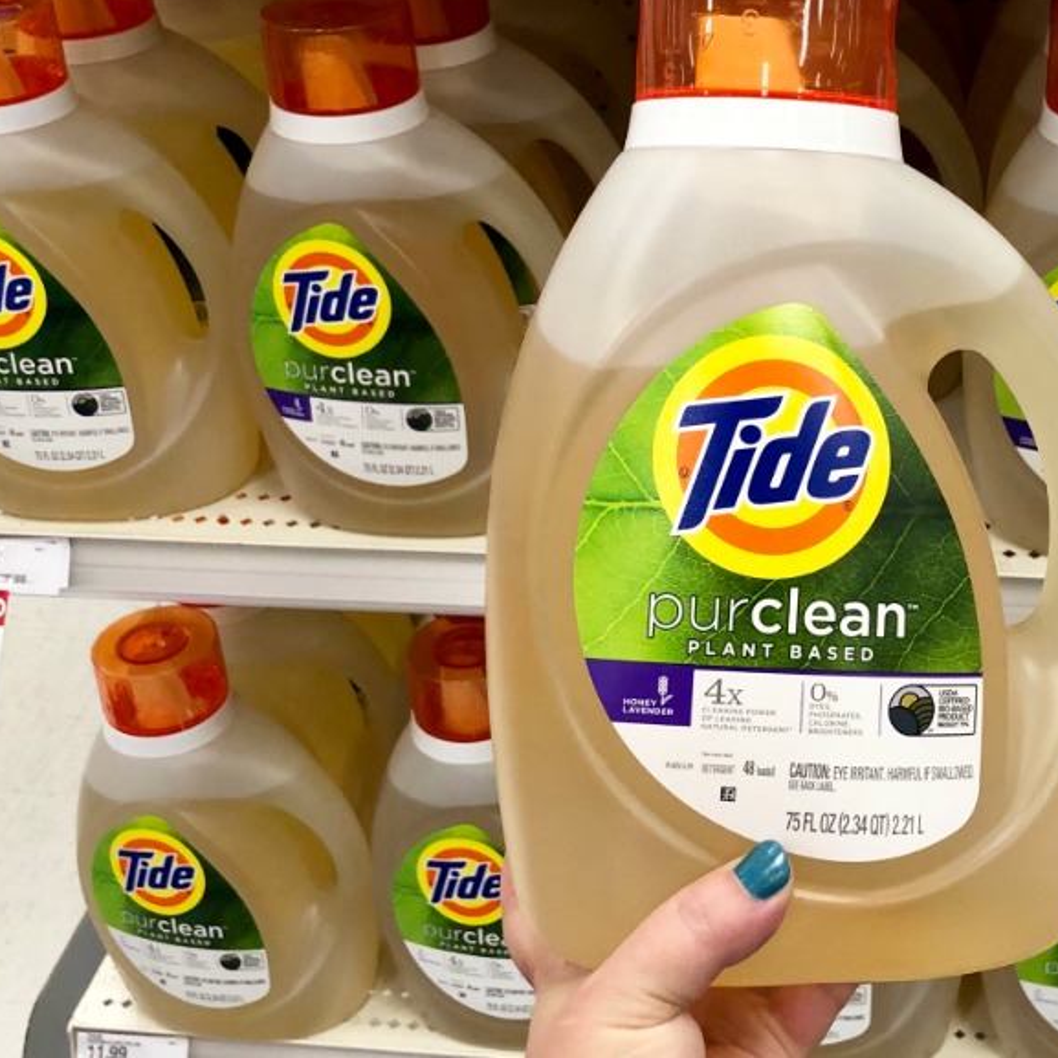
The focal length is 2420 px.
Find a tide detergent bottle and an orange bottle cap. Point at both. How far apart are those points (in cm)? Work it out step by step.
Tide detergent bottle: pixel (787, 512), depth ≈ 72.0 cm
Orange bottle cap: pixel (769, 17), depth ≈ 70.0 cm
Offset across the image ≈ 14.4 cm
Depth offset = 72.0 - 70.0 = 2.0 cm
Straight-line distance = sqrt(offset across the image^2 + depth offset^2) = sqrt(14.4^2 + 2.0^2) = 14.5 cm
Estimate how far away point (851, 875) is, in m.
0.749
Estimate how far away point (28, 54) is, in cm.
91.8
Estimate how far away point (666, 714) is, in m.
0.738
